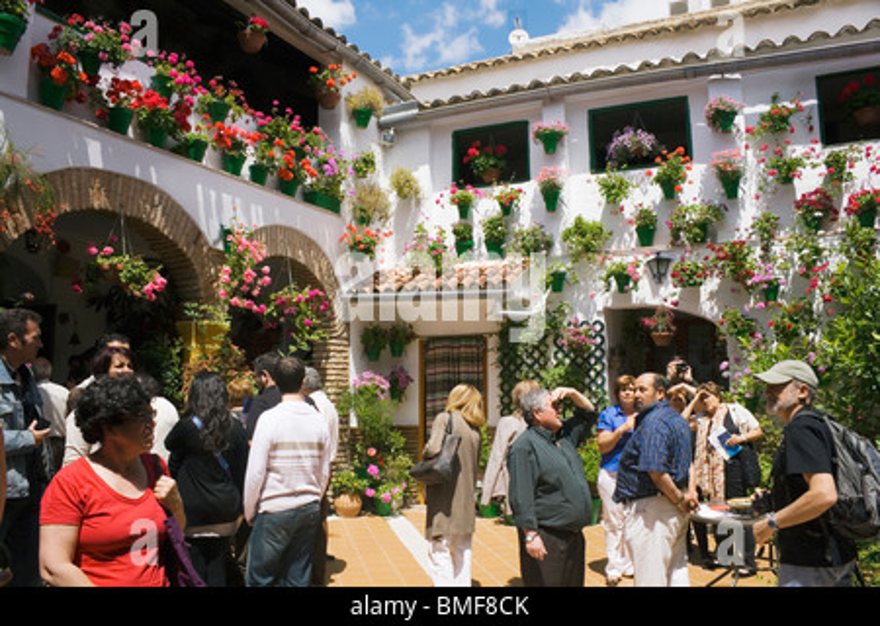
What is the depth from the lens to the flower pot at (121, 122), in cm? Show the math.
Opposite edges: (121, 106), (121, 134)
Actual span across the view ≈ 27.8 cm
Span in pixels = 134 − 106 = 28 px
Focal length ≈ 670 px
Distance from the camera = focal length × actual span / span in pixels = 670 × 27.8 / 28 = 665.2 cm
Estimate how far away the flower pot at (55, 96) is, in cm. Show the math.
Opposite edges: (38, 85), (67, 96)
Actual span across the view ≈ 27.7 cm
Span in pixels = √((67 − 38)² + (96 − 85)²) = 31 px
Distance from the camera = focal length × actual span / span in pixels = 670 × 27.7 / 31 = 598.7 cm
